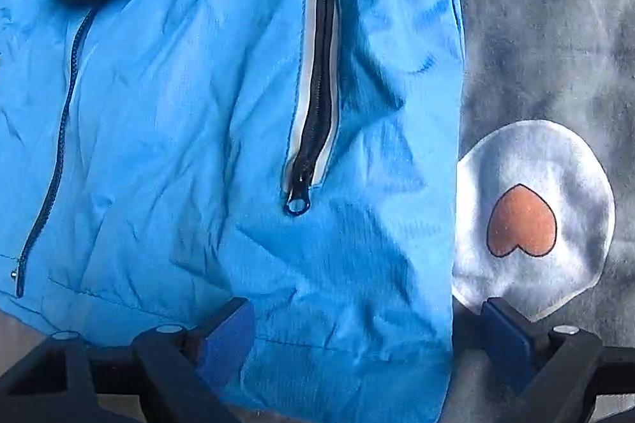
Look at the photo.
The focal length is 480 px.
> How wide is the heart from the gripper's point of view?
roughly 2.3 cm
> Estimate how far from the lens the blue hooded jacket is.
roughly 21.4 cm
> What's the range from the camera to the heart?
roughly 15.3 cm
